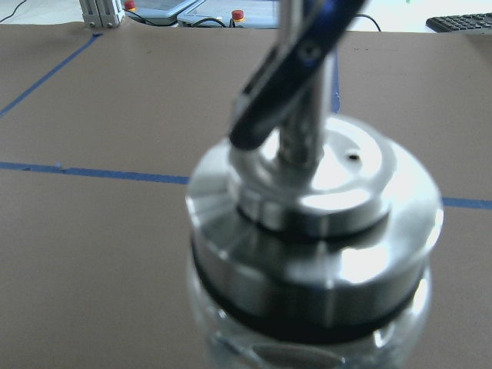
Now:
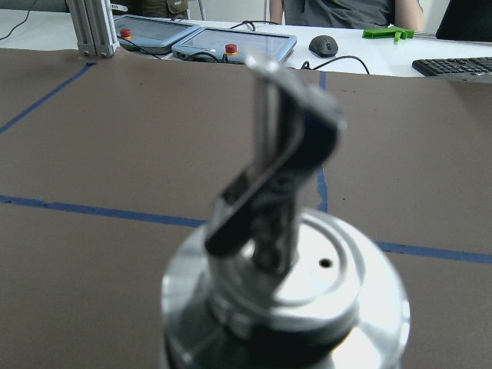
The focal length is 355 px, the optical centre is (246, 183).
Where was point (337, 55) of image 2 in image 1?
hidden
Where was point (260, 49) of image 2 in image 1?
[266, 14]
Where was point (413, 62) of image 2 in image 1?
[428, 20]
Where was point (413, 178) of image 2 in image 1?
[430, 132]
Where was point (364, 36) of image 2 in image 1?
out of view
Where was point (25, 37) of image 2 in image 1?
[31, 14]
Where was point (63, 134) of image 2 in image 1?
[75, 103]
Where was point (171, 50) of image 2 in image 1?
[176, 20]
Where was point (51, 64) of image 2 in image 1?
[58, 37]
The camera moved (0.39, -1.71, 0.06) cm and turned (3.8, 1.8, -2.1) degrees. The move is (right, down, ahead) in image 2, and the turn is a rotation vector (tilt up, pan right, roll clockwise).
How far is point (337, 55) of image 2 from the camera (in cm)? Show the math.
Same point in image 1: hidden, so can't triangulate
Depth ≈ 98.5 cm
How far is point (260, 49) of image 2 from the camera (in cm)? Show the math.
Same point in image 1: (266, 14)
Lens distortion: small
With the camera's turn undone = (266, 14) rotated by (-3.8, -1.8, 2.1) degrees = (260, 43)
Shift in y = 43 − 49 = -6 px, too small to triangulate
Depth ≈ 92.1 cm
